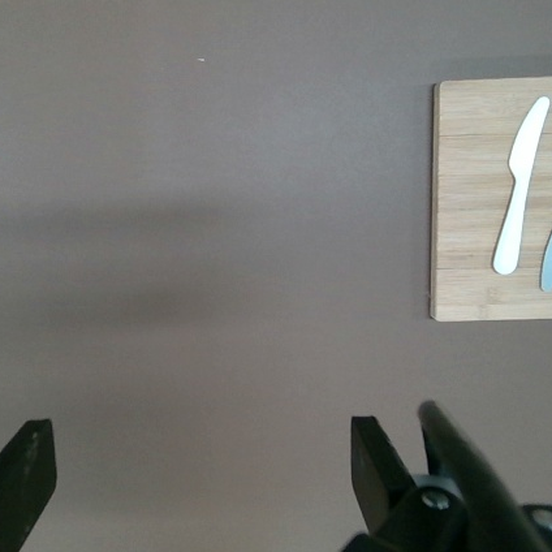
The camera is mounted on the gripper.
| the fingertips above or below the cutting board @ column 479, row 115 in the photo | below |
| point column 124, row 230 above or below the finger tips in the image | above |
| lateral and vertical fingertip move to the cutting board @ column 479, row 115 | 25.3 cm to the right, 14.4 cm up |
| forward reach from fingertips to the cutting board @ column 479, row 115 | 34.1 cm |
